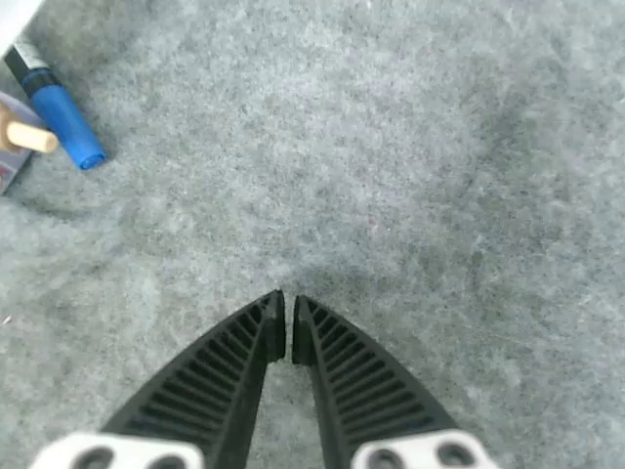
**Along the viewing direction, how far away is pixel (x=539, y=286) in m? Roughly is fine. Tell me briefly.**
Depth: 0.17m.

**Taking pixel (x=187, y=388) as the reference, how far behind it is pixel (x=61, y=311) in depth in m? Roughly is fine. Tell me briefly.**
Around 0.07m, I think.

**So how far away from us is pixel (x=119, y=284) in this picture in m? Roughly is fine. Tell me briefly.**
0.16m or so.

